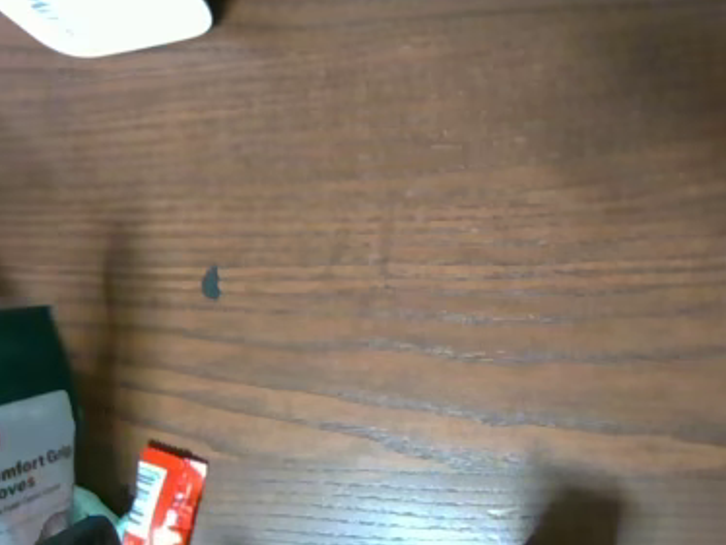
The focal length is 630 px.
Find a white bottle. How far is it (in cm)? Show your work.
Location: (92, 22)
Endpoints: (16, 22), (210, 22)
Apparent size = 210 - 16 = 194 px
True size ~ 8.6 cm
Distance = focal length * true size / apparent size = 630 * 8.6 / 194 = 27.9 cm
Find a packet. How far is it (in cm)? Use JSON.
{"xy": [169, 470], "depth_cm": 30.2}
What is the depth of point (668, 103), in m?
0.252
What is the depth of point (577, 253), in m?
0.260
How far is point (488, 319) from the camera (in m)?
0.268
